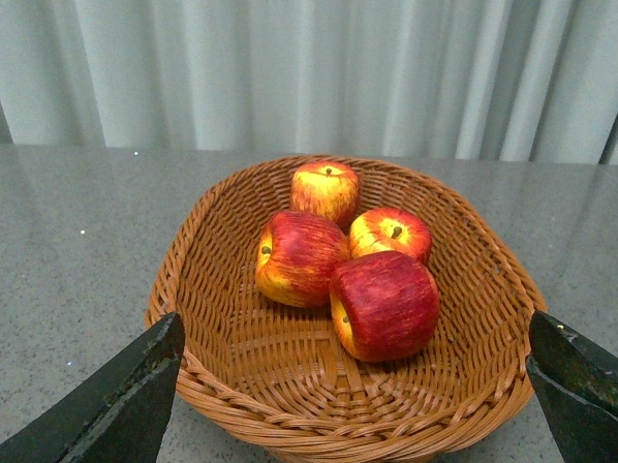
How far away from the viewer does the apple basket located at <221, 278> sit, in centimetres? about 32.9 cm
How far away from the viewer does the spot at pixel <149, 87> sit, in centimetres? about 65.3 cm
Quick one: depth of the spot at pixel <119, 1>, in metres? about 0.580 m
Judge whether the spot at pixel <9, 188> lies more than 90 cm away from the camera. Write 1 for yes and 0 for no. 0
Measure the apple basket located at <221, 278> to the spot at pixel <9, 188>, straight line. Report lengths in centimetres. about 38.4 cm
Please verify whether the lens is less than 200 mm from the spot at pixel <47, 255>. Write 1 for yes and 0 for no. 0
